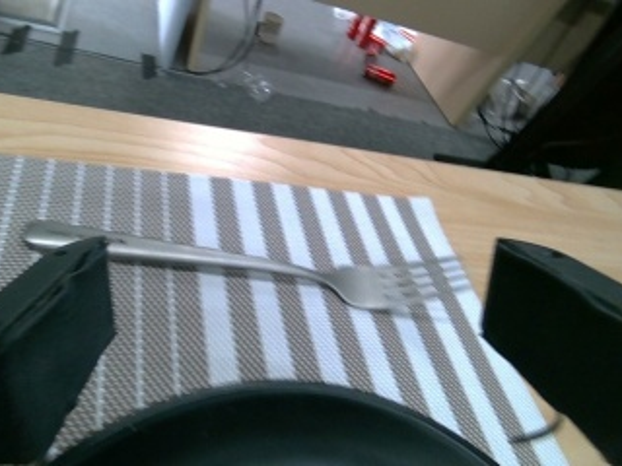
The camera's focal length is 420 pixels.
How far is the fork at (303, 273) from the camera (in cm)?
20.2
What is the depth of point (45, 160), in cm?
19.1
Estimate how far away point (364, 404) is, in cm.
13.4
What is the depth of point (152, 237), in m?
0.182
